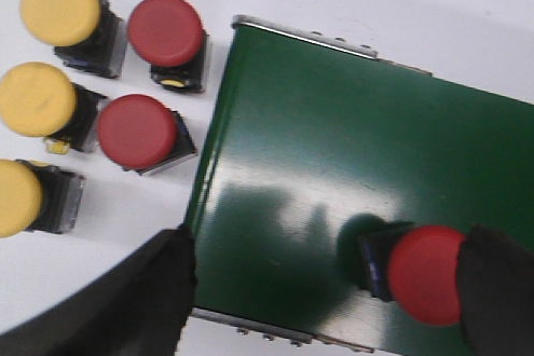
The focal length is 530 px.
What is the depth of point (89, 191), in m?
0.333
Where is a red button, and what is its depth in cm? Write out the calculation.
Location: (165, 25)
Endpoints: (139, 4), (192, 57)
Size in pixels = sqrt((192 - 139)^2 + (57 - 4)^2) = 75 px
Real size: about 3.8 cm
Depth = focal length * real size / size in pixels = 530 * 3.8 / 75 = 26.9 cm
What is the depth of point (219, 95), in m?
0.284
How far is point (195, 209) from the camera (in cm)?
27.1
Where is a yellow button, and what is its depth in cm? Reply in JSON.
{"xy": [59, 5], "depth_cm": 26.9}
